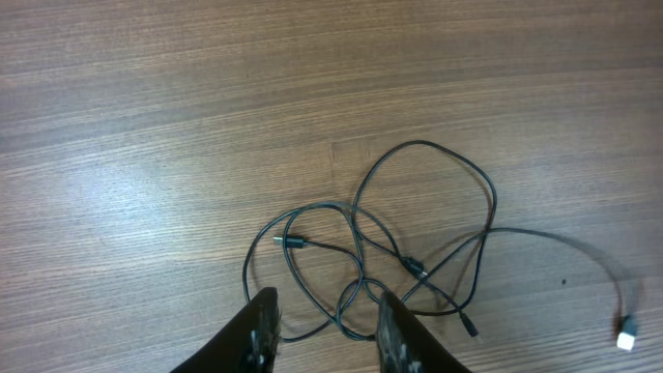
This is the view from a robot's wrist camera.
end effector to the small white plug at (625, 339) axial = 18.1 cm
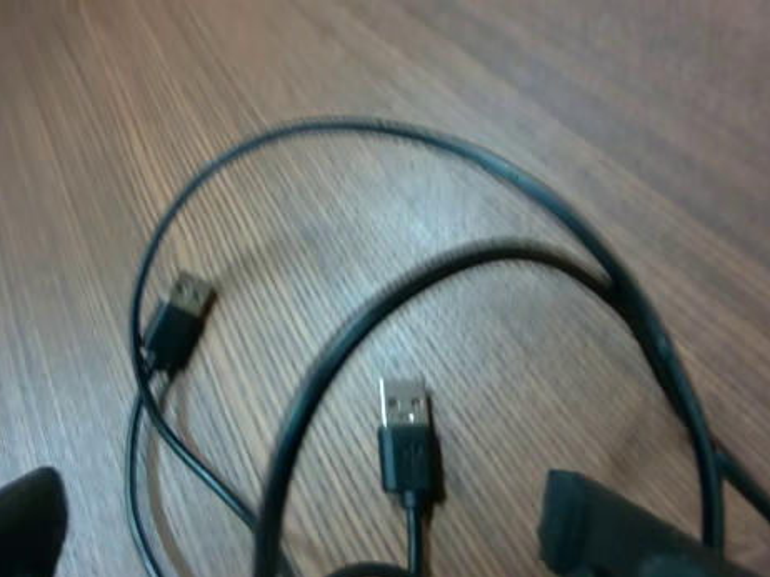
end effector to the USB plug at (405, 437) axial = 3.9 cm
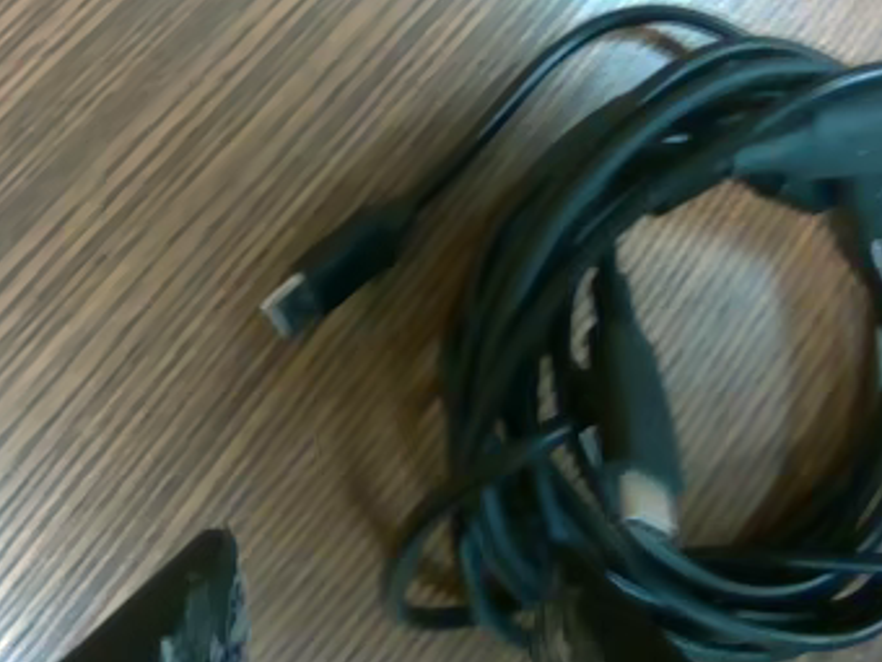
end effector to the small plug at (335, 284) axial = 4.8 cm
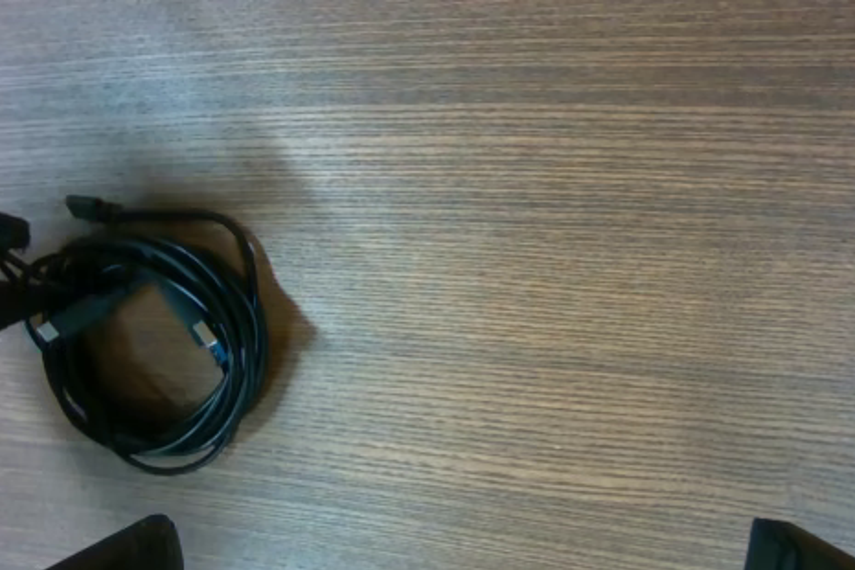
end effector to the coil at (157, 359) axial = 16.6 cm
